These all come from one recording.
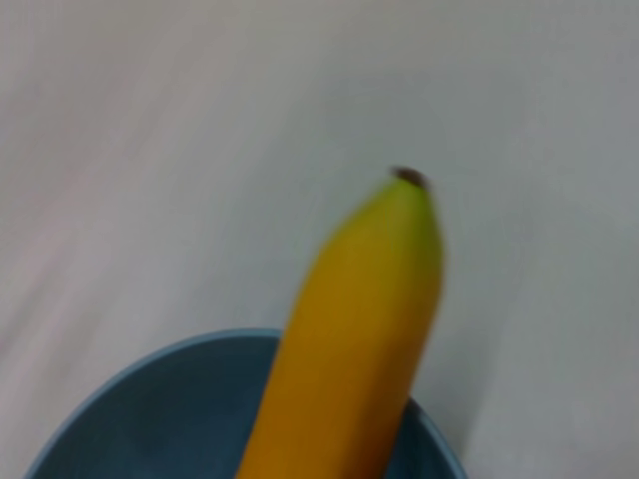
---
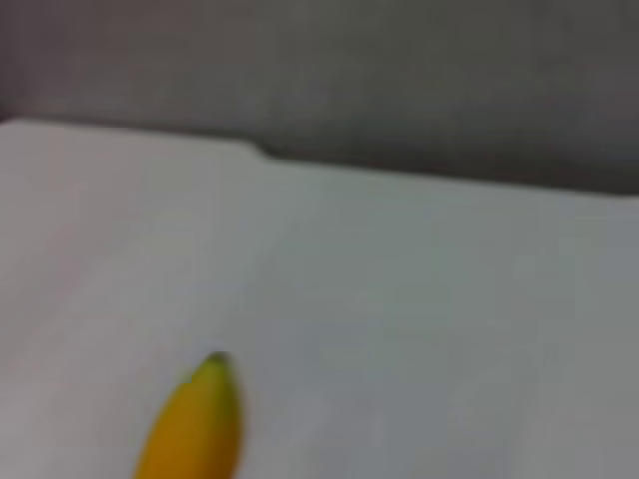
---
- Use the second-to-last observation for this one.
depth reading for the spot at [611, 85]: 29 cm
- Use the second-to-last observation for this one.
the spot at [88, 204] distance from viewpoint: 35 cm
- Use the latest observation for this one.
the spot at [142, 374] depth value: 41 cm
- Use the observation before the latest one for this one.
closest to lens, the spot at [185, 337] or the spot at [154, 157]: the spot at [185, 337]
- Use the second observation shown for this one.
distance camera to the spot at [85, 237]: 55 cm
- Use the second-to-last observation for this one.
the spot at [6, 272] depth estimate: 34 cm
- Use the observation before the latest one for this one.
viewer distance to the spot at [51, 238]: 35 cm
